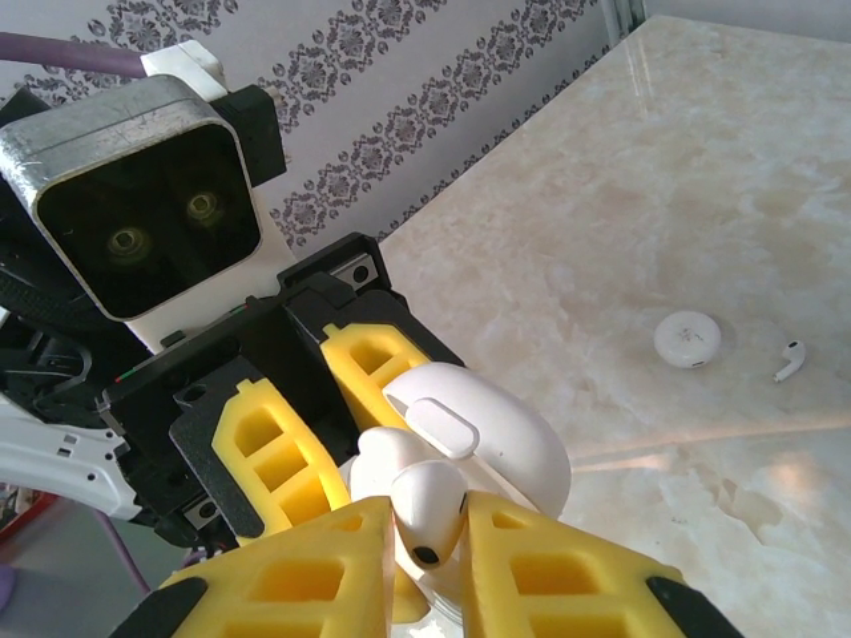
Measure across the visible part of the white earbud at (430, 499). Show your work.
True size ≈ 1.7 cm
Opposite edges: (422, 462), (445, 562)
Size in pixels = √((445 − 422)² + (562 − 462)²) = 103 px
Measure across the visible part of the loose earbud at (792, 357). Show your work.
True size ≈ 3.1 cm
Opposite edges: (785, 379), (799, 340)
Size in pixels = √((799 − 785)² + (379 − 340)²) = 41 px
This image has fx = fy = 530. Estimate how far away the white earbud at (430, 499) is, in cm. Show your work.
Depth = focal length × true size / size in pixels = 530 × 1.7 / 103 = 8.7 cm
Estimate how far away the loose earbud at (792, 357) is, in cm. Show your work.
Depth = focal length × true size / size in pixels = 530 × 3.1 / 41 = 40.1 cm
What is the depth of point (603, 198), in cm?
56.9
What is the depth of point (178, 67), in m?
0.133
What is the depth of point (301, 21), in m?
0.590
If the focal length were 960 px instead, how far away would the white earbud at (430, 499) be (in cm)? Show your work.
Depth = focal length × true size / size in pixels = 960 × 1.7 / 103 = 15.8 cm
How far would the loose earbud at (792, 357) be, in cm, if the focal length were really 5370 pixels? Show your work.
Depth = focal length × true size / size in pixels = 5370 × 3.1 / 41 = 406.0 cm
